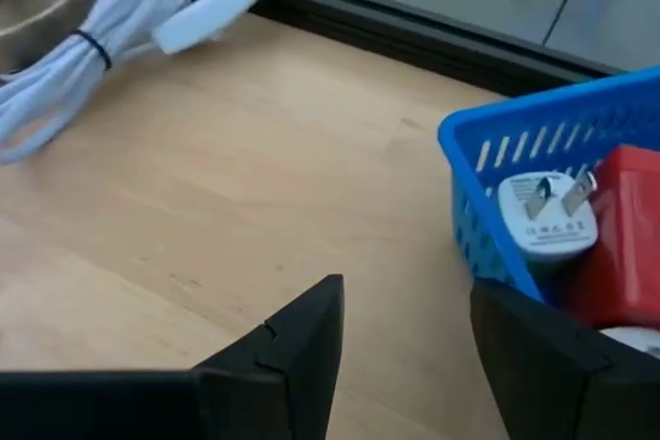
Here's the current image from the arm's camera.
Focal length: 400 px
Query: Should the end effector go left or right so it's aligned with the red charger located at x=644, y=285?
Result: Relative to the end effector, the red charger located at x=644, y=285 falls on the right.
